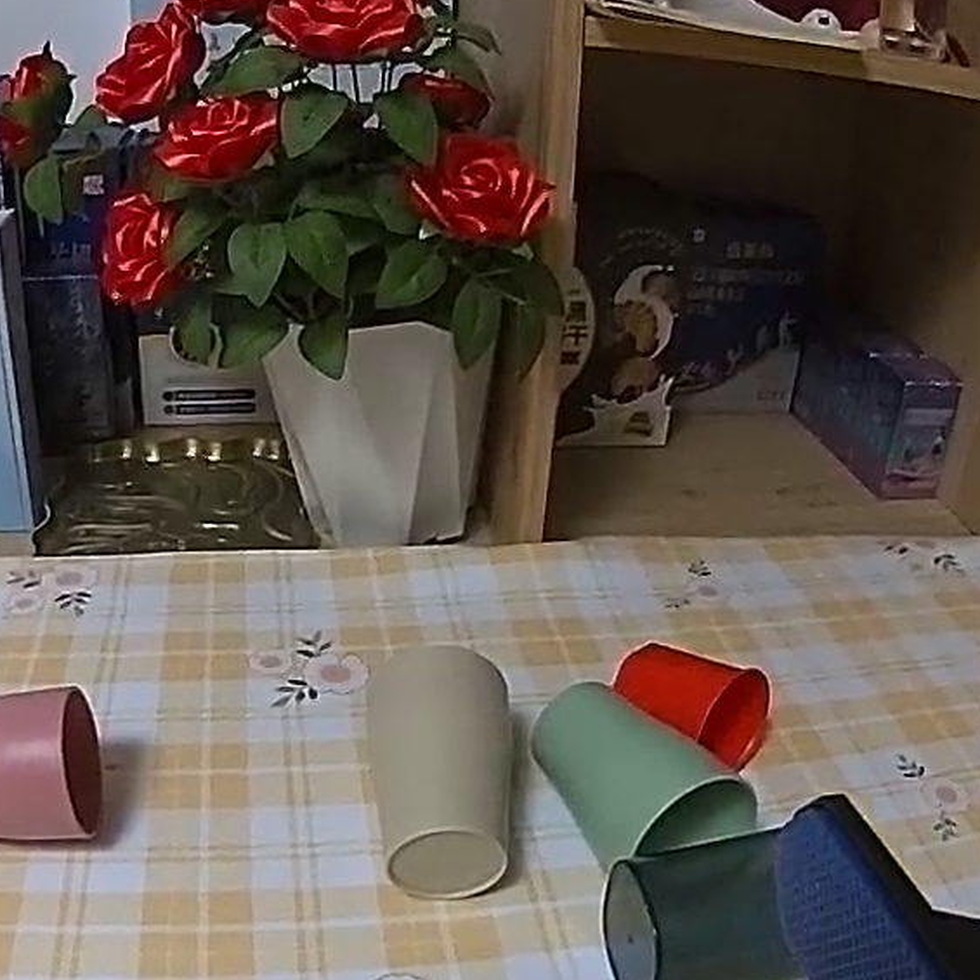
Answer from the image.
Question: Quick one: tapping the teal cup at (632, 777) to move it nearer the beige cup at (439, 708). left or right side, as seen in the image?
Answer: right

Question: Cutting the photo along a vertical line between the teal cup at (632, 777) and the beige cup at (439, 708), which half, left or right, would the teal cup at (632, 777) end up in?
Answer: right

